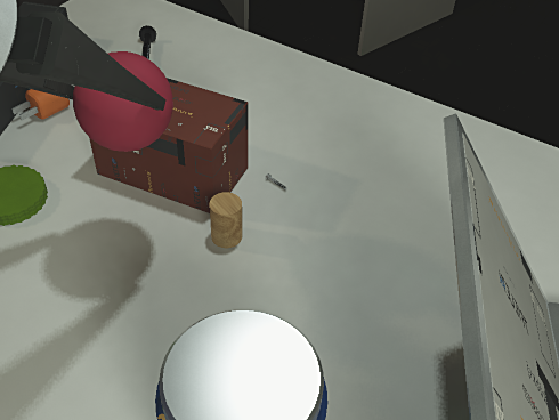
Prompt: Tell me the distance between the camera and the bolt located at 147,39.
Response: approx. 0.728 m

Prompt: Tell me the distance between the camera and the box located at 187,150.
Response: approx. 0.525 m

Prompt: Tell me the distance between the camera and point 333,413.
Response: approx. 0.443 m

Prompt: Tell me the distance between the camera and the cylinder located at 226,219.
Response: approx. 0.517 m

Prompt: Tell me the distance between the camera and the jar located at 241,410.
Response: approx. 0.311 m

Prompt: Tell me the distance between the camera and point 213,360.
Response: approx. 0.329 m

